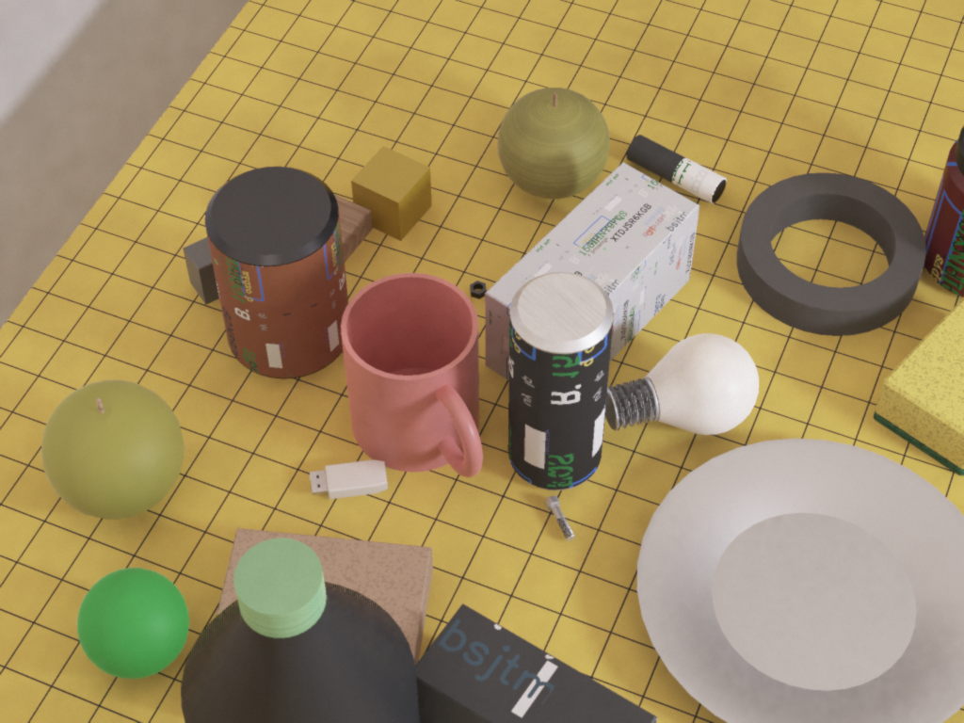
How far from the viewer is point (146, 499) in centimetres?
94.2

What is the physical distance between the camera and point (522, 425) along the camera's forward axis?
944 mm

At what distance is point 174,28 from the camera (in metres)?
1.424

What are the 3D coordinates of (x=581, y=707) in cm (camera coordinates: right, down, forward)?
(3.9, 13.5, 68.6)

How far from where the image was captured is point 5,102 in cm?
122.2

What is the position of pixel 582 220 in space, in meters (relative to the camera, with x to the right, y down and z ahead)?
(0.058, -0.082, 1.015)

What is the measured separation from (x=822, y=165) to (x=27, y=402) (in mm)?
521

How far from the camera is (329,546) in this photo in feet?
3.062

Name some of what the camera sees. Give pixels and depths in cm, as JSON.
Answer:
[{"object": "bolt", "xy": [559, 517], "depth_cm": 96.5}, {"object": "cube", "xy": [393, 191], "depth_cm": 107.5}]

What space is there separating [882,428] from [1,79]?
2.104ft

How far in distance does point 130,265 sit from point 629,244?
1.029 ft

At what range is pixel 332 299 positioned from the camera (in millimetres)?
996

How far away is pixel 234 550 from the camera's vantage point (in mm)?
932

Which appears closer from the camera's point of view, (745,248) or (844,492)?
(844,492)

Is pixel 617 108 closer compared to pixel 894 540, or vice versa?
pixel 894 540

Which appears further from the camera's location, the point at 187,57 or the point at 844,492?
the point at 187,57

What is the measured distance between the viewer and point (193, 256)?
1046 mm

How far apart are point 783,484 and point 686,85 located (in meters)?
0.330
